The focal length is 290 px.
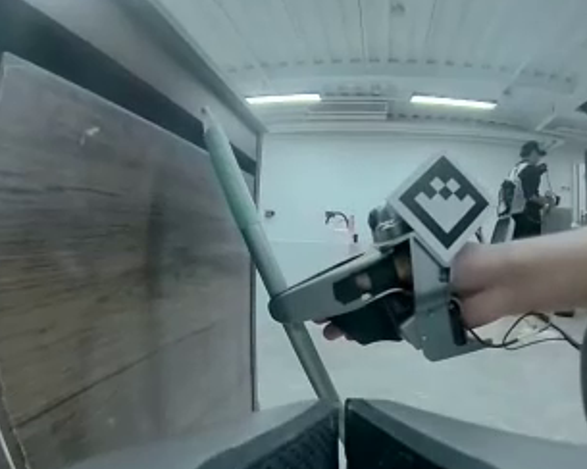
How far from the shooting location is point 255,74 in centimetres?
385.3

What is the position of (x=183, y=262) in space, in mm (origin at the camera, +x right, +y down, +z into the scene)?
(-114, 28, 298)

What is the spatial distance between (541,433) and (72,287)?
46.18 inches

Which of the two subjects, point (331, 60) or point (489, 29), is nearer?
point (489, 29)

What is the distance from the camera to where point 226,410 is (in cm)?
37.7

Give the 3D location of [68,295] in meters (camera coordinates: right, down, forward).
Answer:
(-0.147, 0.037, 0.167)

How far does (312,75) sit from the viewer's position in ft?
11.842

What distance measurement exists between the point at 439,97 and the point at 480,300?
4.139 metres

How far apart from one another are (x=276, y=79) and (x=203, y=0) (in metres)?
1.435

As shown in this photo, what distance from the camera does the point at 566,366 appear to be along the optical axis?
3.307 ft

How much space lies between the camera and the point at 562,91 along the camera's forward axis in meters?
2.668

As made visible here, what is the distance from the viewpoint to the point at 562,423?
0.609 meters

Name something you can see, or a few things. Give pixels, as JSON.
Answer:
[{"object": "handle", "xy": [251, 218]}]

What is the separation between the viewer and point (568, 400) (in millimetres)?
728

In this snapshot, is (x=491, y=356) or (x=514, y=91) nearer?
(x=491, y=356)

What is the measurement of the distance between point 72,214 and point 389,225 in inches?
8.96

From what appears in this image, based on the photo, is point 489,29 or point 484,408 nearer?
point 484,408

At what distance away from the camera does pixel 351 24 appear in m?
2.778
